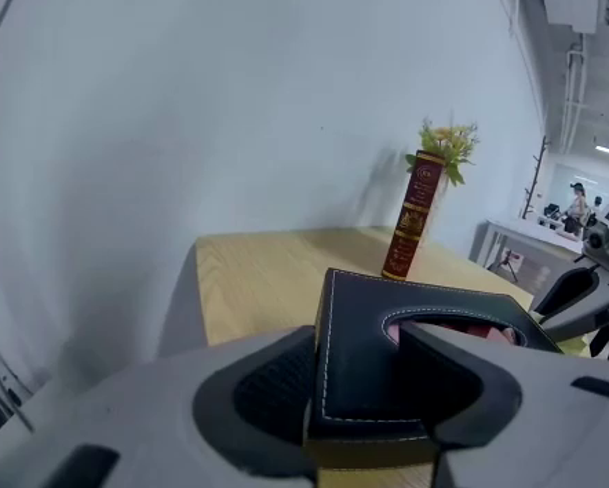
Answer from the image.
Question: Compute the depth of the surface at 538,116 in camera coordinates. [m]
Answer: Estimated at 1.088 m.

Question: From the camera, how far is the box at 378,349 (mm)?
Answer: Its depth is about 112 mm.

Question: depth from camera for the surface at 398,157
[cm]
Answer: Somewhere near 51.9 cm.

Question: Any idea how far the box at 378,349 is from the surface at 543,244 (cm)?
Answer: The distance is about 150.6 cm.

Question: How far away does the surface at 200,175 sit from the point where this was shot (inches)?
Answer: Roughly 13.6 in from the viewpoint.

